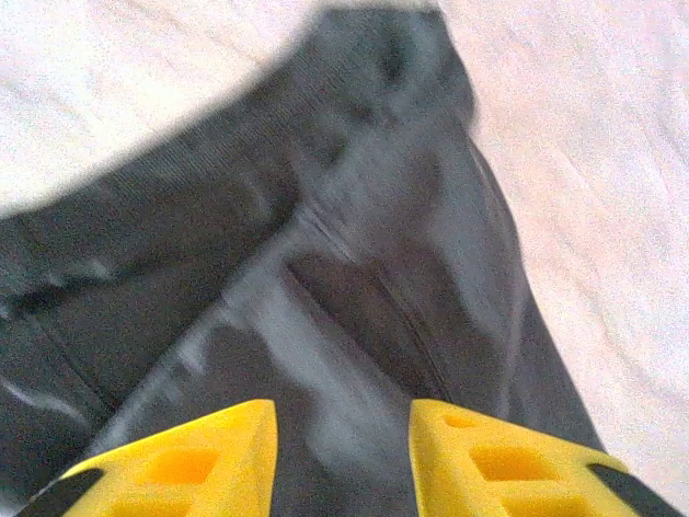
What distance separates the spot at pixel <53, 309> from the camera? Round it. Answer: 0.16 metres
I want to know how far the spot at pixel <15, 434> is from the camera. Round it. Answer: 0.16 metres
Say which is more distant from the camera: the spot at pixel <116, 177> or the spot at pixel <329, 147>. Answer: the spot at pixel <329, 147>
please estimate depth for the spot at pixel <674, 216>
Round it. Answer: 0.27 metres
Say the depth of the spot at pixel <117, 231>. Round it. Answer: 0.17 metres
